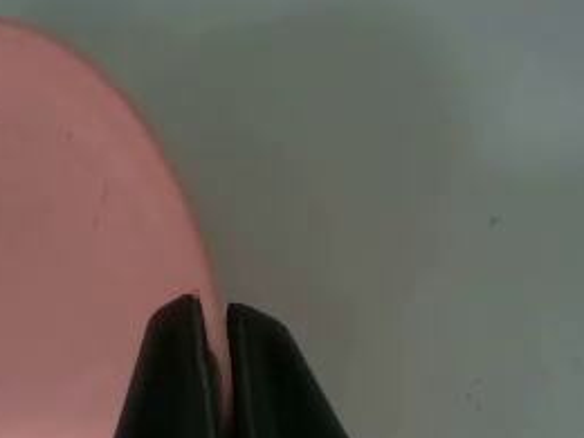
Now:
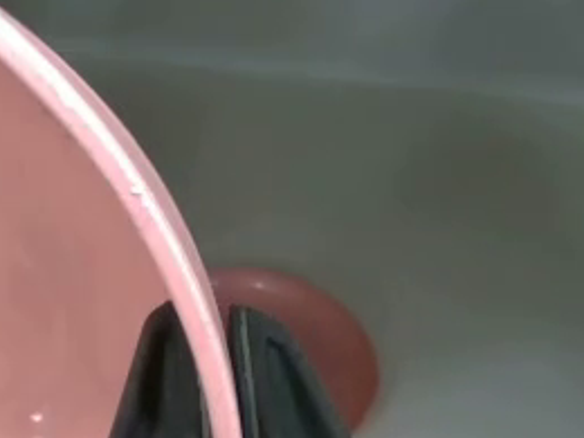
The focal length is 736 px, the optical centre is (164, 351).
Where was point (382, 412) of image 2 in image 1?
[427, 384]
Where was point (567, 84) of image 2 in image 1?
out of view
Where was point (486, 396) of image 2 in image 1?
out of view
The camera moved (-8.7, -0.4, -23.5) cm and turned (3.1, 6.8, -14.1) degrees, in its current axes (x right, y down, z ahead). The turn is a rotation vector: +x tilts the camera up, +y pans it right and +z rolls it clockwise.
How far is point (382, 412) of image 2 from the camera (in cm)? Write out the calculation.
In image 1: (427, 384)
Lens distortion: small
With the camera's turn undone = (427, 384) rotated by (-3.1, -6.8, 14.1) degrees = (314, 473)
Shift in x = 314 - 382 = -68 px
Pixels from centre = 314 - 164 = 150 px
Depth = (focal length × move right - pixels from centre × move ahead) / shift = (736 × (-8.7) - 150 × (-23.5)) / (-68) = (-6403.2 - (-3525)) / (-68) = -2878.2 / (-68) = 42.3 cm
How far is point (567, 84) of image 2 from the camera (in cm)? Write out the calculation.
In image 1: out of view, so can't triangulate
Estimated depth ≈ 58.9 cm
